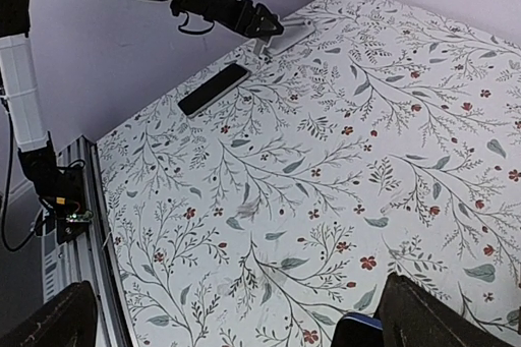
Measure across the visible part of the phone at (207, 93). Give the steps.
Physical span ≈ 14.7 cm
Opposite edges: (183, 111), (243, 67)
Apparent span = √((243 - 183)² + (111 - 67)²) = 74 px
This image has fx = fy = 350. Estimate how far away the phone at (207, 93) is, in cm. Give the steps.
Depth = focal length · physical span / apparent span = 350 · 14.7 / 74 = 69.5 cm
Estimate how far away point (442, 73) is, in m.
0.457
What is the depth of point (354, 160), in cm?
42.6
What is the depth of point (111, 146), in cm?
70.3
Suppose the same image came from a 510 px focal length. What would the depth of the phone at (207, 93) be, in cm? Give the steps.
Depth = focal length · physical span / apparent span = 510 · 14.7 / 74 = 101.3 cm
